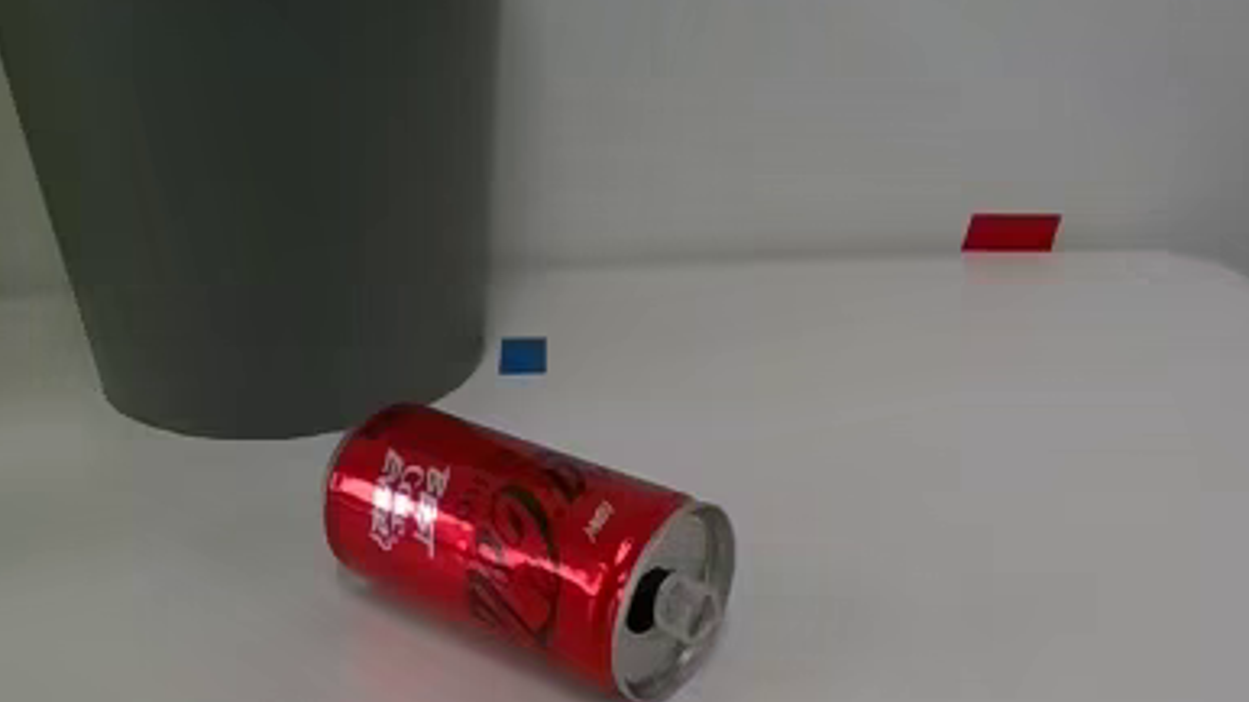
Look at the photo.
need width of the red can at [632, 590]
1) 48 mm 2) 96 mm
1
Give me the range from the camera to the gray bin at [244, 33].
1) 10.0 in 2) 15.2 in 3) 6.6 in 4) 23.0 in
2
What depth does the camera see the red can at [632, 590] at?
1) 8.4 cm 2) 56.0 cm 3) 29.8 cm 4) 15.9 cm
3
